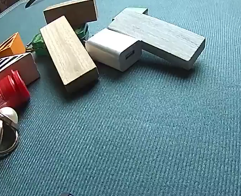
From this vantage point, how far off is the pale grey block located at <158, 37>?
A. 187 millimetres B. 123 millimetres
A
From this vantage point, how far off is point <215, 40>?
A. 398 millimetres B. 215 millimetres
B
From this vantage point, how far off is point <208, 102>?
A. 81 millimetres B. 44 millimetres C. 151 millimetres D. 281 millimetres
C
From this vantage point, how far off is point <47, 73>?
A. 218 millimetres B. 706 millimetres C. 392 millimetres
A
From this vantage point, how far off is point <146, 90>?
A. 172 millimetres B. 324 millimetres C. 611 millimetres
A
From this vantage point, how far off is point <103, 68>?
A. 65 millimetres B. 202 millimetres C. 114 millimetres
B
